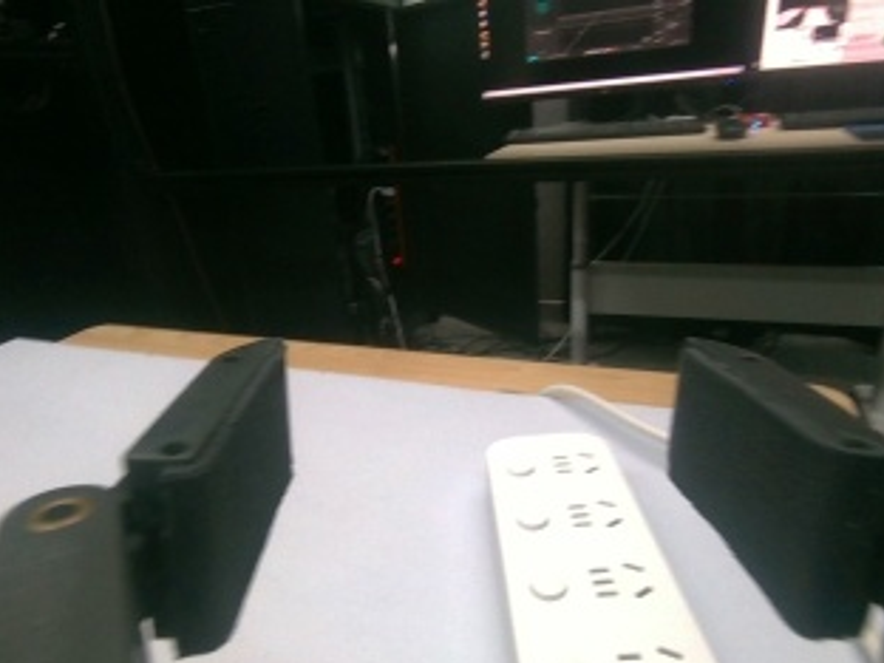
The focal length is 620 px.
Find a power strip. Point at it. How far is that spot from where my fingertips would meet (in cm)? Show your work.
Where the fingertips would meet: at (461, 375), depth ≈ 11.2 cm
Power strip: at (590, 559), depth ≈ 26.2 cm
Ahead = object depth − fingertip depth = 26.2 − 11.2 = 15.0 cm
Right of the fingertips ≈ 6.7 cm
Down from the fingertips ≈ 8.7 cm
Straight-line distance = √(ahead² + right² + down²) = √(15.0² + 6.7² + 8.7²) = 18.6 cm
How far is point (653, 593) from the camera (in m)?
0.242
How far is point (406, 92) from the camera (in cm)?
211.7
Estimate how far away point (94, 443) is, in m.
0.455
